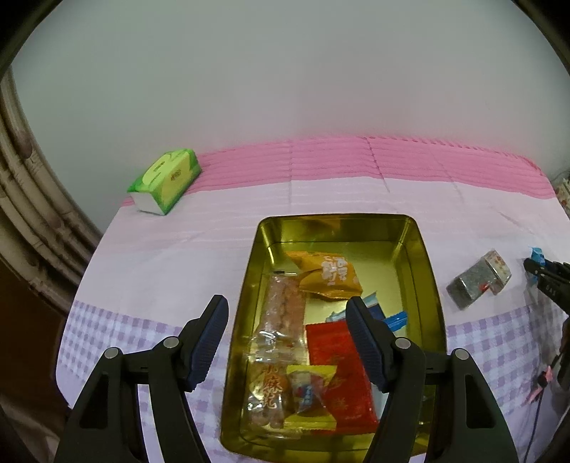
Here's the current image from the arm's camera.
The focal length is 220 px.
Need to know if the green tissue pack at (166, 182) is further from the camera than the gold tin at (433, 285). Reply YES or NO. -> YES
I want the depth gap: how far behind the red packet at (342, 378) is the orange packet at (328, 274)? -> Depth difference is 5 centimetres.
Between pixel (114, 269) and the small yellow candy at (308, 392), which is nearer the lens? -> The closer one is the small yellow candy at (308, 392).
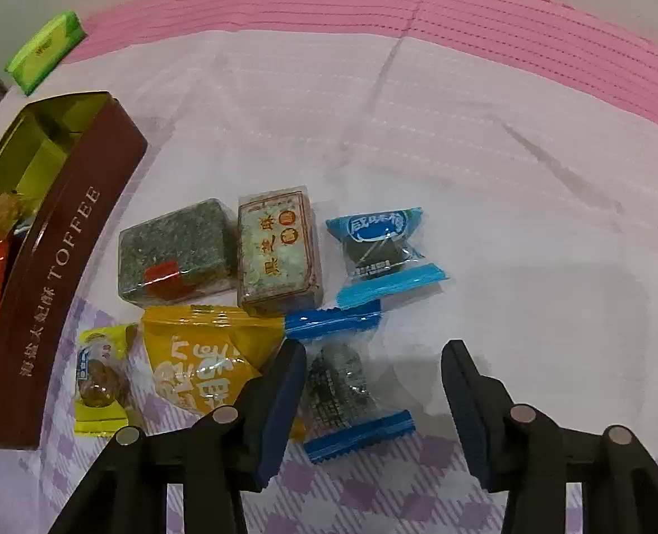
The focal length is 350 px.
Need to know if pixel (212, 273) is further from the camera than pixel (529, 88). Reply YES or NO. -> NO
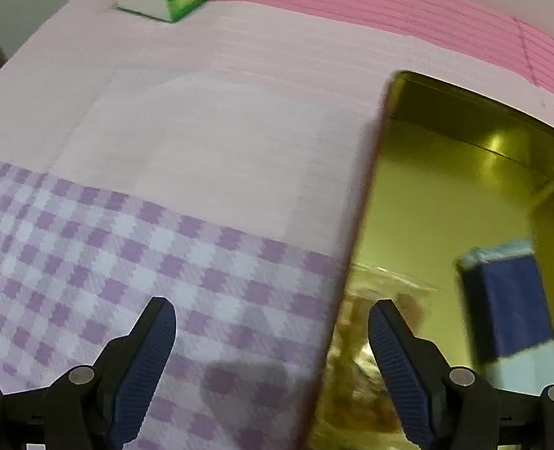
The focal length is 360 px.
Need to know if pixel (348, 113) is further from the camera than the blue packet at (512, 311). Reply YES or NO. -> YES
